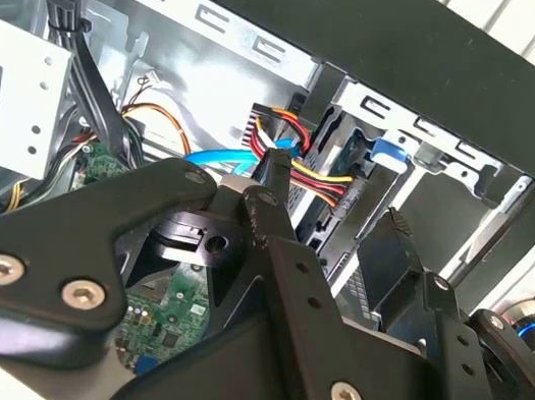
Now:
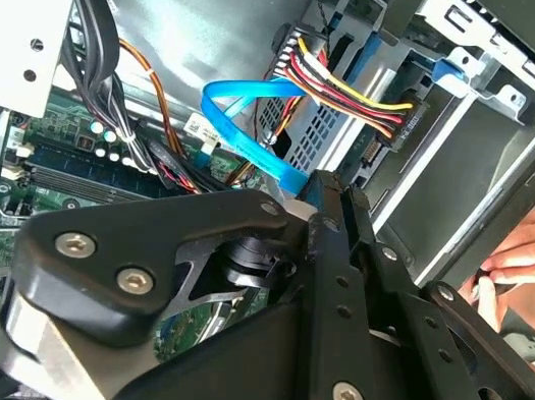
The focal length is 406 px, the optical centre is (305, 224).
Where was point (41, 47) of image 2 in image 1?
[38, 131]
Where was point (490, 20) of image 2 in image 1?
[409, 109]
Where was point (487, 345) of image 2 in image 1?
on the gripper
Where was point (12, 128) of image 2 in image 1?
[76, 173]
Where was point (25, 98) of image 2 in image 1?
[30, 165]
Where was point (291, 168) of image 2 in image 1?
hidden
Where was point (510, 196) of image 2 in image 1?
[468, 270]
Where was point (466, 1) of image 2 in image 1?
[379, 93]
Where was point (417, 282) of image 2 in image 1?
hidden
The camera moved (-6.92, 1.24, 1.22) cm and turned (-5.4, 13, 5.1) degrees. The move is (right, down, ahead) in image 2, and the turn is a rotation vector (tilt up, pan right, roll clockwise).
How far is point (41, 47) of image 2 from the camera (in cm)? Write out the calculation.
Match in image 1: (38, 131)
Lens distortion: small
Without the rotation = (38, 131) rotated by (5.4, -13, -5.1) degrees = (-143, 100)
Shift in x = -143 - 41 = -184 px
Pixels from centre = -143 - 305 = -448 px
Depth = (focal length * move right - pixels from centre * move ahead) / shift = (406 * (-6.92) - (-448) * 1.22) / (-184) = (-2809.52 - (-546.56)) / (-184) = -2262.96 / (-184) = 12.3 cm
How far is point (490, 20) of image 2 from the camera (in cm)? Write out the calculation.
Match in image 1: (409, 109)
Lens distortion: small
Without the rotation = (409, 109) rotated by (5.4, -13, -5.1) degrees = (304, 65)
Shift in x = 304 - 490 = -186 px
Pixels from centre = 304 - 305 = -1 px
Depth = (focal length * move right - pixels from centre * move ahead) / shift = (406 * (-6.92) - (-1) * 1.22) / (-186) = (-2809.52 - (-1.22)) / (-186) = -2808.3 / (-186) = 15.1 cm
